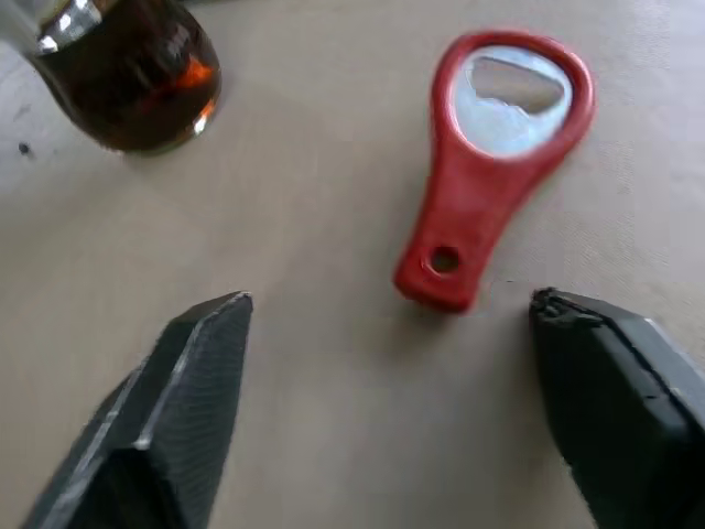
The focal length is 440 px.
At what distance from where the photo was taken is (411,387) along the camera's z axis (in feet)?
0.32

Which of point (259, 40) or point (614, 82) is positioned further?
point (259, 40)

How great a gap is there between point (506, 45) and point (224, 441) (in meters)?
0.12

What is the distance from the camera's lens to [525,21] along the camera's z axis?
0.443 ft

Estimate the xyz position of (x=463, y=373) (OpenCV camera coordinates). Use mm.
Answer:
(26, 25, 97)

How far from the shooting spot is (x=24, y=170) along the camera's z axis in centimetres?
17.1

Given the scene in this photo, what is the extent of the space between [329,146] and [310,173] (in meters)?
0.01

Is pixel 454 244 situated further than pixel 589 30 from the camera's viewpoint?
No

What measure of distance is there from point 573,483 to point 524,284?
4.2 cm

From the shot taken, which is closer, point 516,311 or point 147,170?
point 516,311

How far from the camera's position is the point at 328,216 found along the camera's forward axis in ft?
0.41

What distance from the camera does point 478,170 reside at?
0.10 m

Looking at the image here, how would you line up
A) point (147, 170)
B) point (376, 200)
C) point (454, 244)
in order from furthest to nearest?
point (147, 170)
point (376, 200)
point (454, 244)

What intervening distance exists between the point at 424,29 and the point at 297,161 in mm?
65

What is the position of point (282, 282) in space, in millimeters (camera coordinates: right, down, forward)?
(-18, 5, 118)

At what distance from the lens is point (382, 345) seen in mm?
104

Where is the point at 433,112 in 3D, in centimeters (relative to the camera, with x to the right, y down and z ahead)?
(2.1, -3.8, 10.9)

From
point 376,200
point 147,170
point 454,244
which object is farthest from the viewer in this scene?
point 147,170

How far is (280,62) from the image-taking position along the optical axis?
16.1 centimetres

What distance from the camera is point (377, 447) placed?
94mm

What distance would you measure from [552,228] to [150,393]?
9.4 centimetres

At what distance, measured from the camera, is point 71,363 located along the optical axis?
0.12 metres

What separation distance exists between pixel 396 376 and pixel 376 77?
0.322 feet
